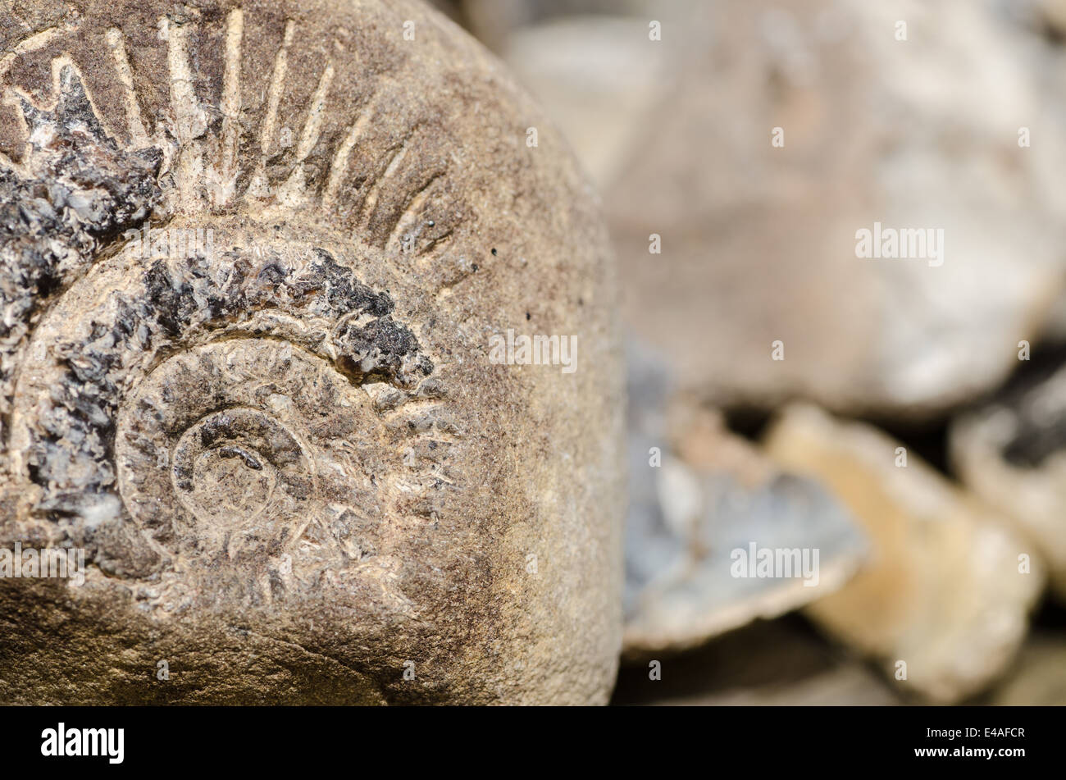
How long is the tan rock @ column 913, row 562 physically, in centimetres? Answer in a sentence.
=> The longest measurement of the tan rock @ column 913, row 562 is around 3.5 centimetres.
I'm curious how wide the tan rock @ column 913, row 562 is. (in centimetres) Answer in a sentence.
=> To grasp the tan rock @ column 913, row 562, the gripper must open about 2.2 centimetres.
